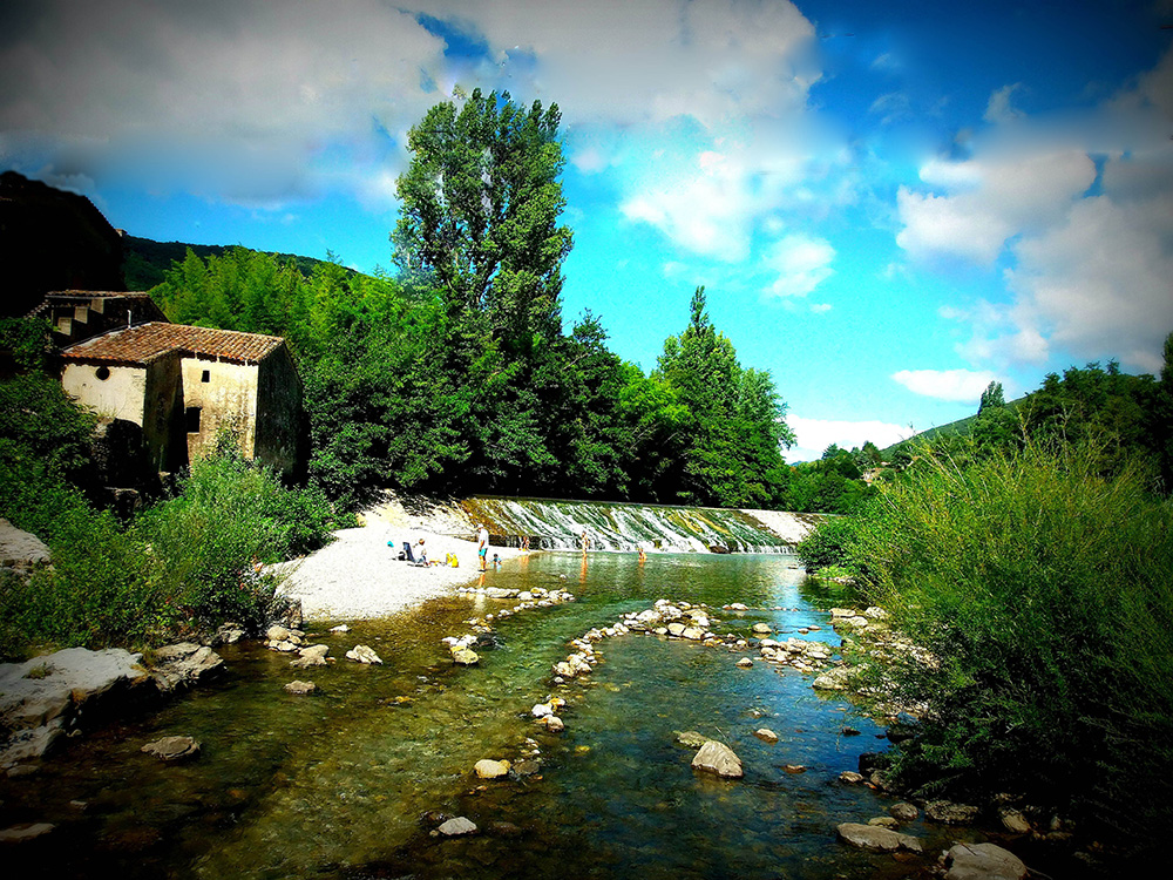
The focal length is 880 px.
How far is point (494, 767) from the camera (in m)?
7.696
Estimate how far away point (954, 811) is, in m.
6.828
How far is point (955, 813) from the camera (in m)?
6.828
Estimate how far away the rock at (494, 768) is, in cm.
777.1
